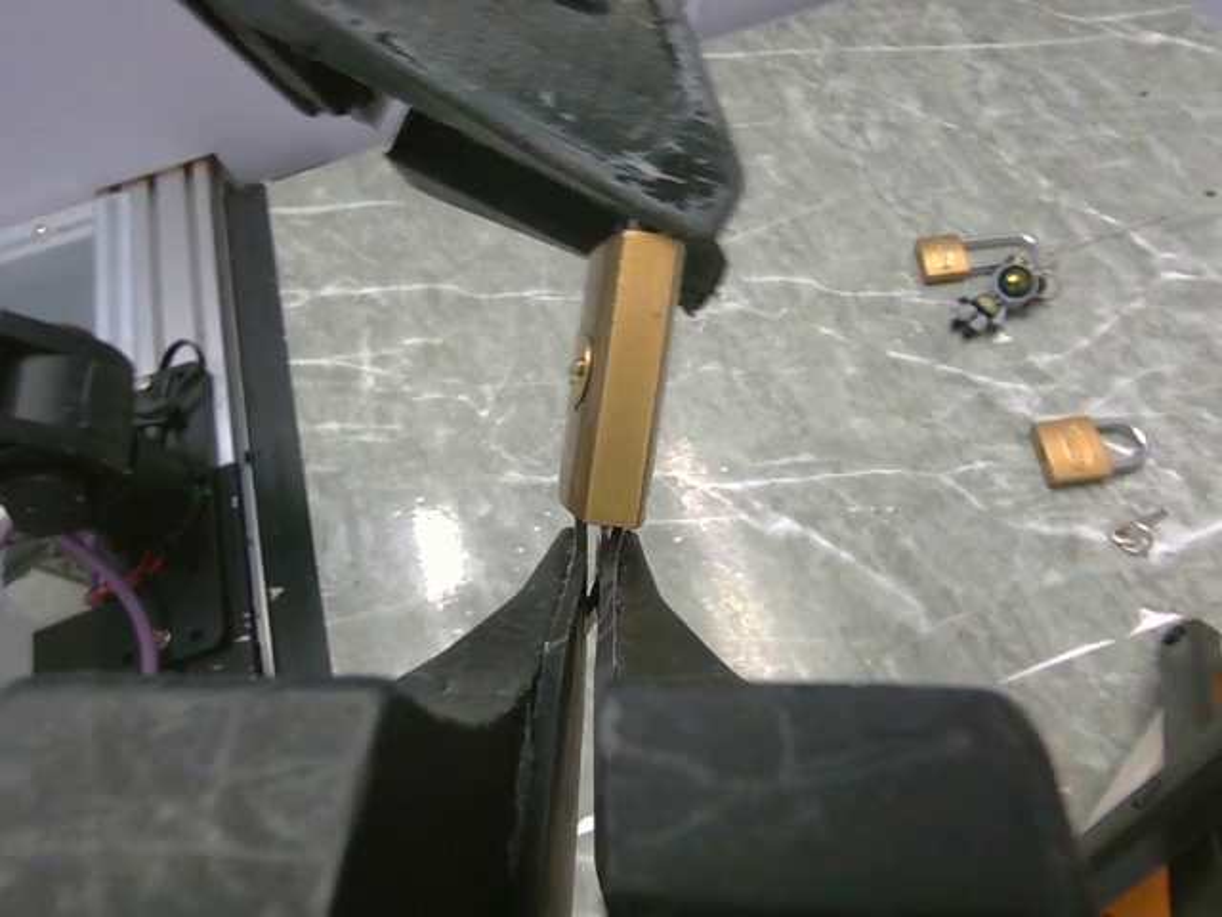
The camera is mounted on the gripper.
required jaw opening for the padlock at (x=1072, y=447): 4 centimeters
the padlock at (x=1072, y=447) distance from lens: 41 centimeters
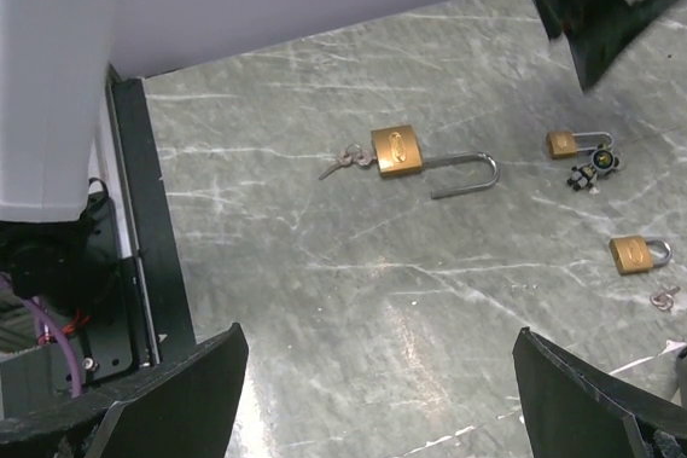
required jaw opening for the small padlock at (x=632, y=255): 4 centimeters
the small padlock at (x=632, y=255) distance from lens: 46 centimeters
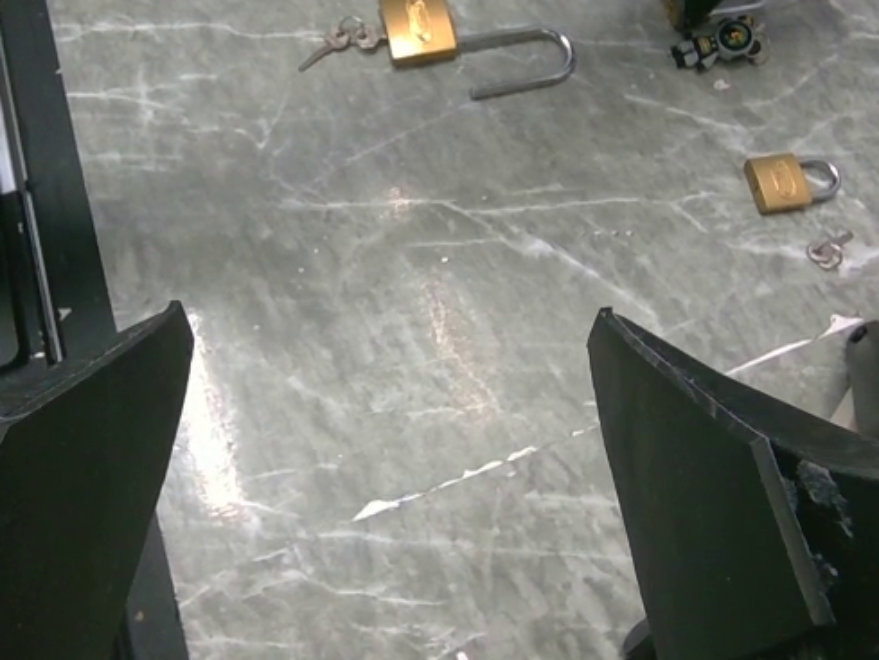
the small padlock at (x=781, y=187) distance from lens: 45 centimeters
